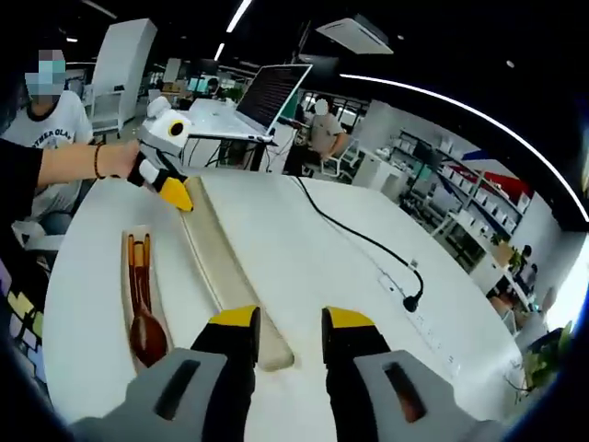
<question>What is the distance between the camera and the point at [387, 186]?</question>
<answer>About 327.6 centimetres.</answer>
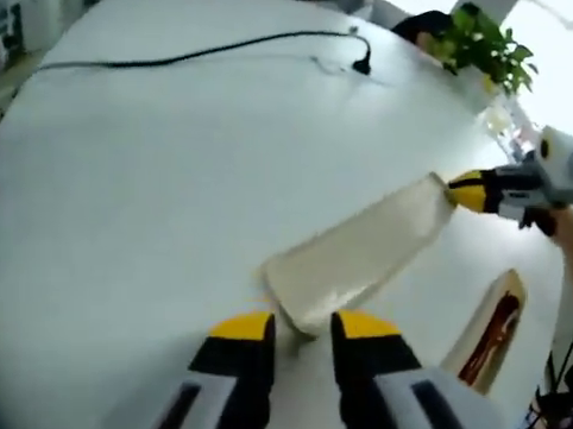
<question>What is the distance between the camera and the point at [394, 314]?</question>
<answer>About 15.1 centimetres.</answer>
